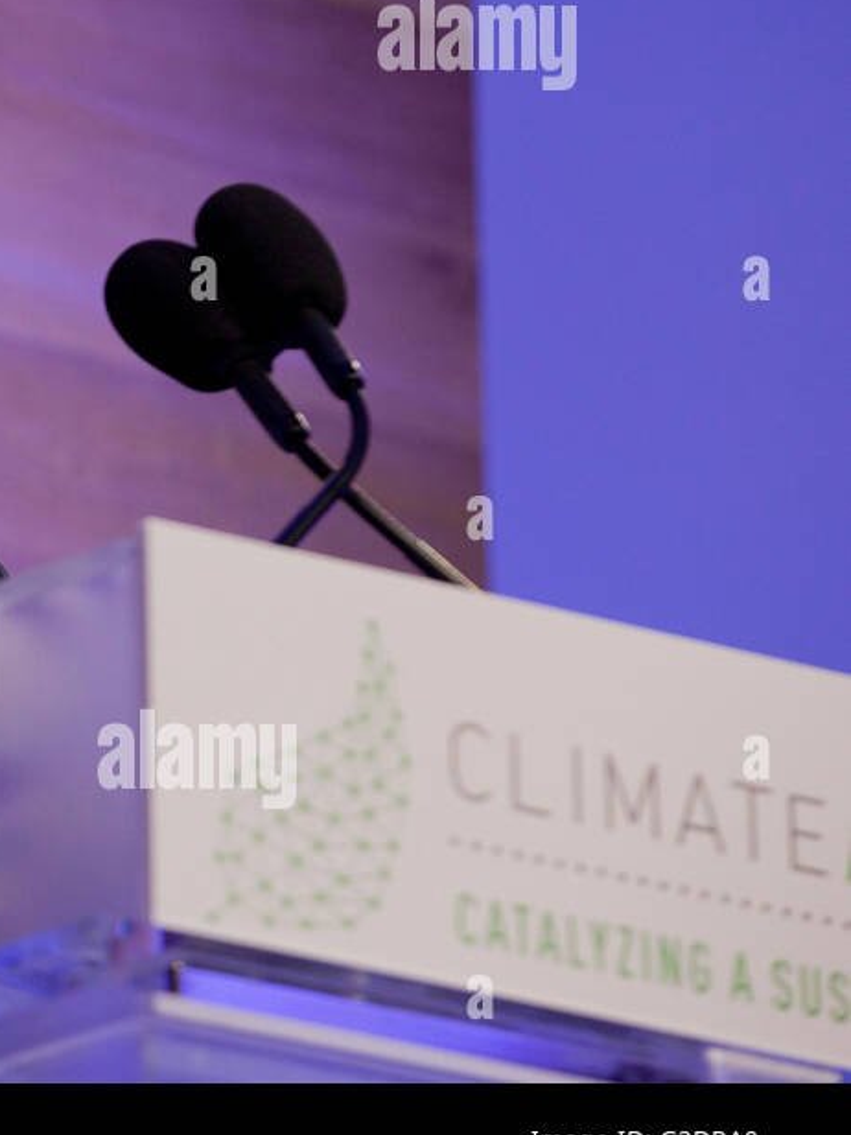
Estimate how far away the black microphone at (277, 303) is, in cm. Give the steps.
Opposite edges: (219, 189), (353, 394)
Real span across the line of sight ≈ 8.3 cm
Apparent span = √((353 − 219)² + (394 − 189)²) = 245 px
Focal length ≈ 9750 px
Depth = focal length × real span ÷ apparent span = 9750 × 8.3 ÷ 245 = 330.3 cm
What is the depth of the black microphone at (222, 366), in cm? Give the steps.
Opposite edges: (165, 239), (441, 583)
Real span across the line of sight ≈ 15.0 cm
Apparent span = √((441 − 165)² + (583 − 239)²) = 441 px
Depth = focal length × real span ÷ apparent span = 9750 × 15.0 ÷ 441 = 331.6 cm
